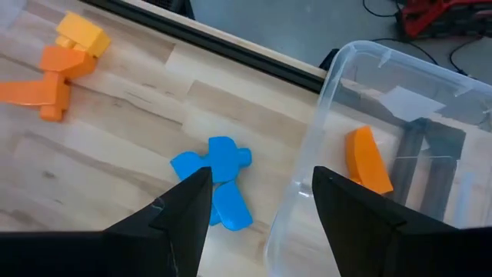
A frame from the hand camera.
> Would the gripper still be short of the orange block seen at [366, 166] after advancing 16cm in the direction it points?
yes
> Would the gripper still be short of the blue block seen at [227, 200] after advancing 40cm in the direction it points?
no
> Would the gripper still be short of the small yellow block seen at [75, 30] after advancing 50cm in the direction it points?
no
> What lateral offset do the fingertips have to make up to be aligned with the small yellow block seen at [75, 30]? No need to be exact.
left: 27cm
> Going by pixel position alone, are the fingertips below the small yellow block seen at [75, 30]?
yes
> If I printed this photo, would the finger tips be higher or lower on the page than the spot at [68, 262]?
higher
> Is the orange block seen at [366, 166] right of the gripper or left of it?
right
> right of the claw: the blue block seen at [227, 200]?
no
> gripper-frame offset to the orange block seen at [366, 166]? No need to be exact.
right: 16cm; down: 11cm; forward: 22cm
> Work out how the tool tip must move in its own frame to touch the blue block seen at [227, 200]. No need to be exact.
left: 3cm; down: 14cm; forward: 19cm
